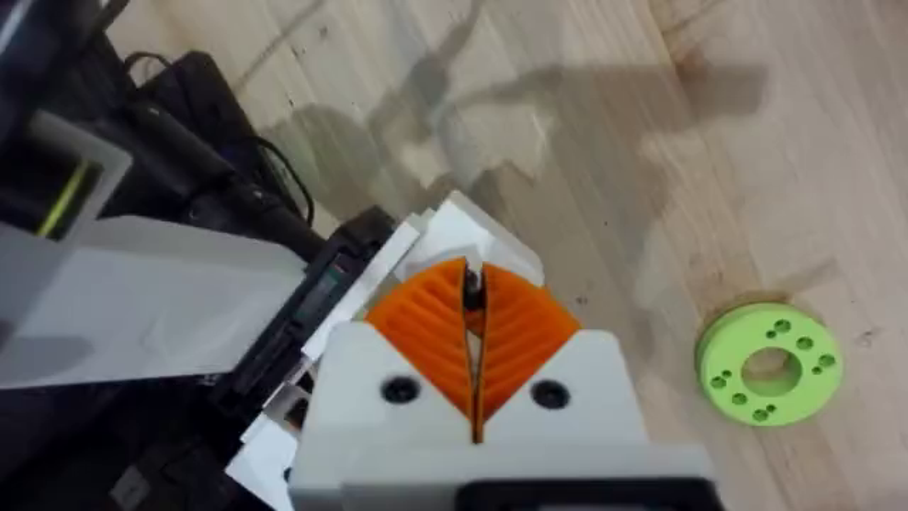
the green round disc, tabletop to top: 2.1 cm
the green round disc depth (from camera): 34.8 cm
